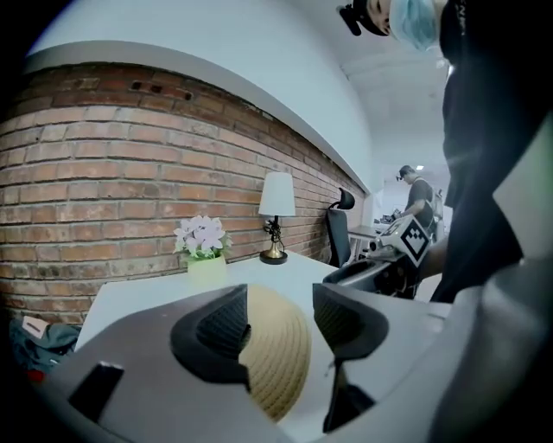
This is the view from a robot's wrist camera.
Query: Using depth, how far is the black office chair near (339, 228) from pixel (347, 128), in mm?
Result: 905 millimeters
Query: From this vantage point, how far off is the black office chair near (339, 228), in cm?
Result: 101.9 centimeters
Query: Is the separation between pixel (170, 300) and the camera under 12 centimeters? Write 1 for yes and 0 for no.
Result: 0
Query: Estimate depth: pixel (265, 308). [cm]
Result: 28.6 centimeters
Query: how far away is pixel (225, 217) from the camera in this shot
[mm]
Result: 495 millimeters
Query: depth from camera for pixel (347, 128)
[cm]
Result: 94.3 centimeters
